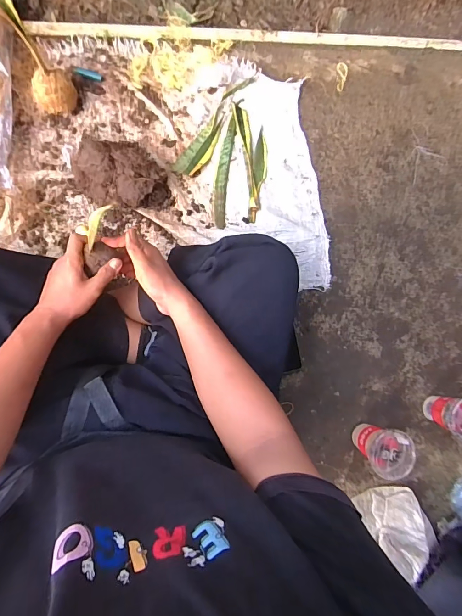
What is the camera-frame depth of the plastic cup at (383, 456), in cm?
74.2
